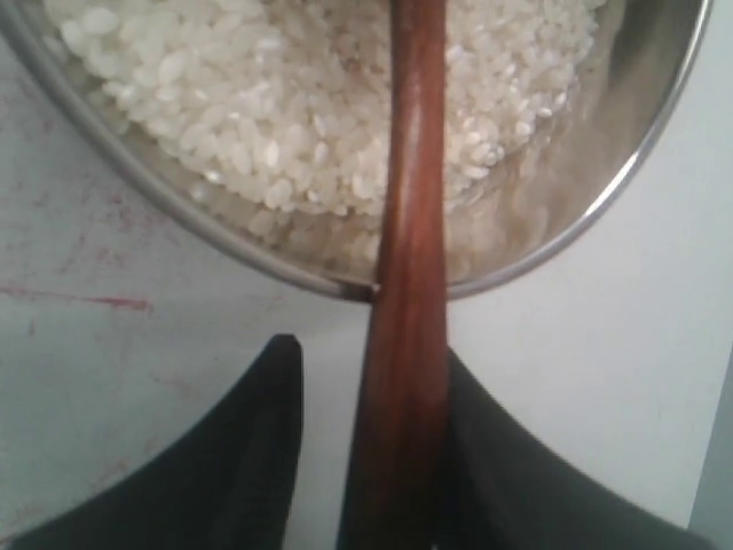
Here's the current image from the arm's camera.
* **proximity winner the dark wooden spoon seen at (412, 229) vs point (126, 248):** dark wooden spoon seen at (412, 229)
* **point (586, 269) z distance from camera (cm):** 23.9
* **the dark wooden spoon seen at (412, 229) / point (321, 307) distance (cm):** 7.5
